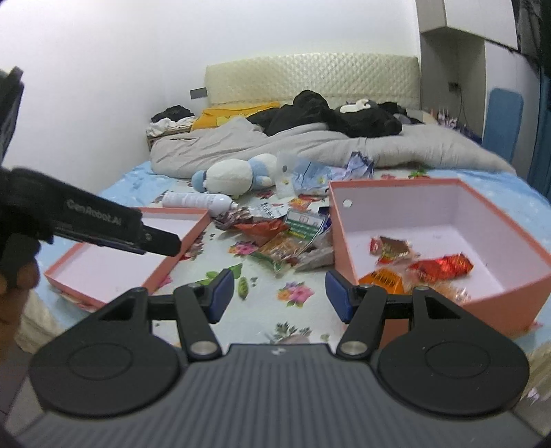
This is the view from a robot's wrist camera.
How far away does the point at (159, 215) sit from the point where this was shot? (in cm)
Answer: 66.8
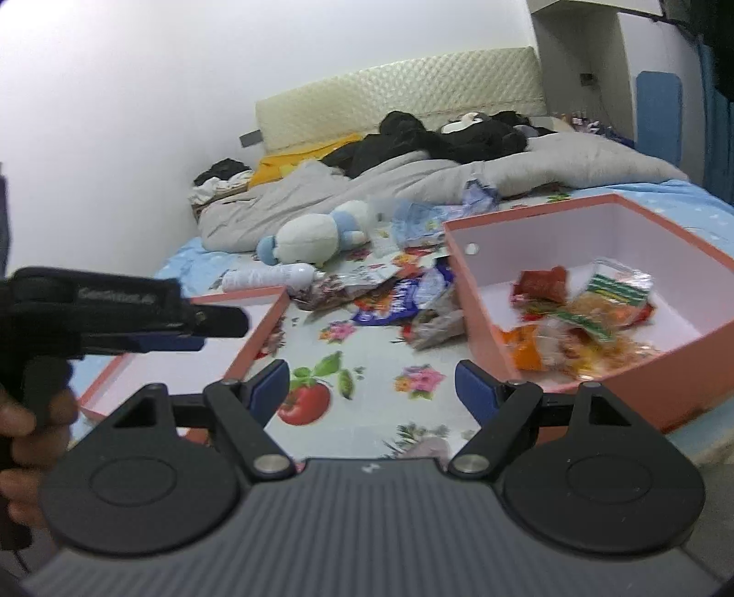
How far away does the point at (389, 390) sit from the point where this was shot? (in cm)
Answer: 38.2
